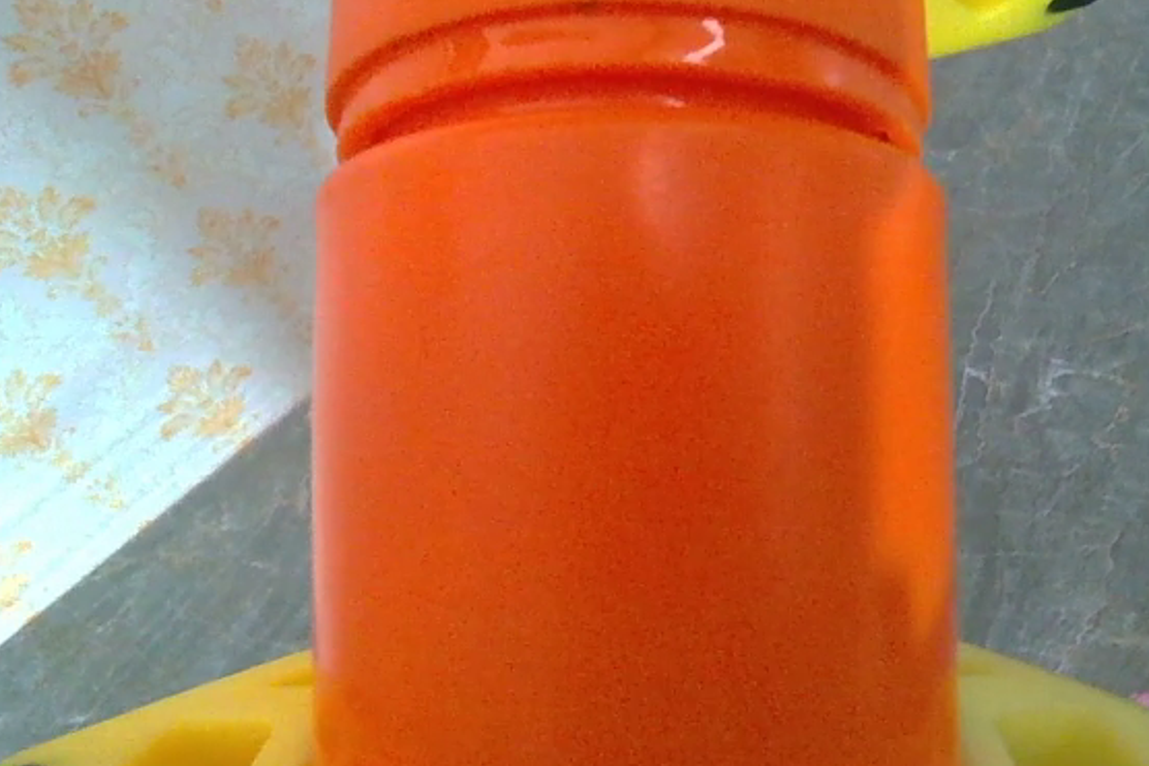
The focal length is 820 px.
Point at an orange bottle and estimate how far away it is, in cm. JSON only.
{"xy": [627, 432], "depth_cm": 5.0}
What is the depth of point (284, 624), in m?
0.376
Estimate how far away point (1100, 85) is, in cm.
44.6
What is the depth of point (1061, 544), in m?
0.271
